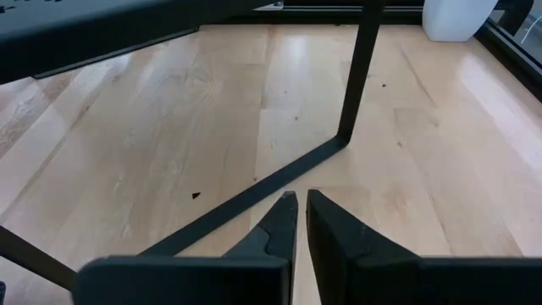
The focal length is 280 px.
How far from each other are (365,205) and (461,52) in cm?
29.7

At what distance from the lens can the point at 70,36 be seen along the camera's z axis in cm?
8.0

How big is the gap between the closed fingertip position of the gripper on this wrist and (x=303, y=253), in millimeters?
90

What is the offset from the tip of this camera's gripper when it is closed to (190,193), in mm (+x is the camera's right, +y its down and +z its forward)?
(-76, 13, 110)

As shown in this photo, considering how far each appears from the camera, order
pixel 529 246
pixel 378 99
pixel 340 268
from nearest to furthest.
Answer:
1. pixel 340 268
2. pixel 529 246
3. pixel 378 99

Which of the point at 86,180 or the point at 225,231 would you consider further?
the point at 86,180

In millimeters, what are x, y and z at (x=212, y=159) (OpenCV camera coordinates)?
(-53, 5, 244)

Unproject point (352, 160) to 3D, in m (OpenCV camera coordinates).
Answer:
(0.071, 0.006, 0.240)

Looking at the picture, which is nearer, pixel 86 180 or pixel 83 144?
pixel 86 180

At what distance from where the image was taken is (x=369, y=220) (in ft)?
0.657

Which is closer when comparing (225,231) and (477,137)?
(225,231)

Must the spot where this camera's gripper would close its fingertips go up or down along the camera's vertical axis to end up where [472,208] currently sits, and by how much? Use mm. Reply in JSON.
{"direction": "down", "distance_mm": 23}

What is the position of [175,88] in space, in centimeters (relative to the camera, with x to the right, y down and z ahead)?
(-11.3, -7.6, 31.8)

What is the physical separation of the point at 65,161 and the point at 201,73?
0.175 metres

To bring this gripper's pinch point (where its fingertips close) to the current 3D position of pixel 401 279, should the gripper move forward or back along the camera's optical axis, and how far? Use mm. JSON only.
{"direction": "back", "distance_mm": 69}

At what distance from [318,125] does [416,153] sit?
92 mm

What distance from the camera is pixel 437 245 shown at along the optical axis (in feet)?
0.611

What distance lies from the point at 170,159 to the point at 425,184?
0.218 metres

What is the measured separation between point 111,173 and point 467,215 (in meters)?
0.288

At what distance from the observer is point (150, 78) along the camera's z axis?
0.333m

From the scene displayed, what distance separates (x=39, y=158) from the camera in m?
0.246

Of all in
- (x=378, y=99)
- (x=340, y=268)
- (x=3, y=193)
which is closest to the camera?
(x=340, y=268)

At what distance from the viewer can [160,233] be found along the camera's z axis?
19.6cm

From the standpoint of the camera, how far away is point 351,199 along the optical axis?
0.213 metres

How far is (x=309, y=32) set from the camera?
0.413m

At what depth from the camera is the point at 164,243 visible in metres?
0.191

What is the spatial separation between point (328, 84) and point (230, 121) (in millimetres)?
125
